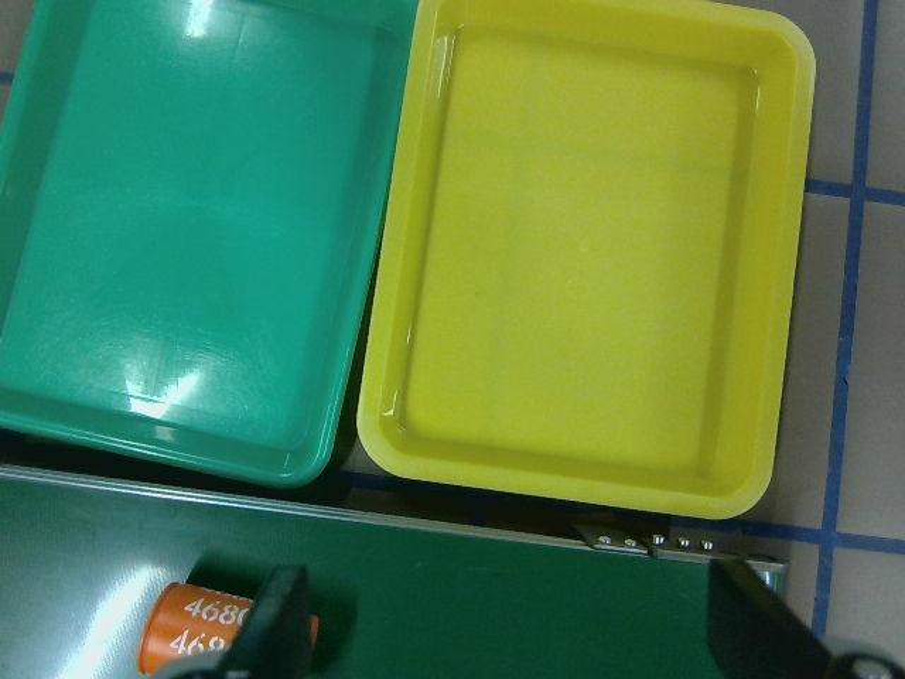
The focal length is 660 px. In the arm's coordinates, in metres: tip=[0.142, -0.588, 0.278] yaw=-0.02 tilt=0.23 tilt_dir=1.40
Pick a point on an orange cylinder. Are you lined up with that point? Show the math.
Orange cylinder: pixel (193, 621)
Spot straight below the gripper: (464, 481)
Offset right in the image ~ -0.145 m
Offset up in the image ~ -0.062 m
Image right, in the arm's axes = (cos(yaw), sin(yaw)) = (cos(-0.02), sin(-0.02)) = (1.000, -0.020)
Image up, in the arm's axes = (-sin(yaw), cos(yaw)) = (0.020, 1.000)
Move = offset right * image right + offset up * image up = -0.145 * (1.000, -0.020) + (-0.062) * (0.020, 1.000) = (-0.146, -0.059) m
Target = tip + move = (0.142, -0.588) + (-0.146, -0.059) = (-0.004, -0.647) m
Distance to move = sqrt((-0.146)**2 + (-0.059)**2) = 0.157 m
Lined up (within 0.02 m)? 0.157 >= 0.02, so no
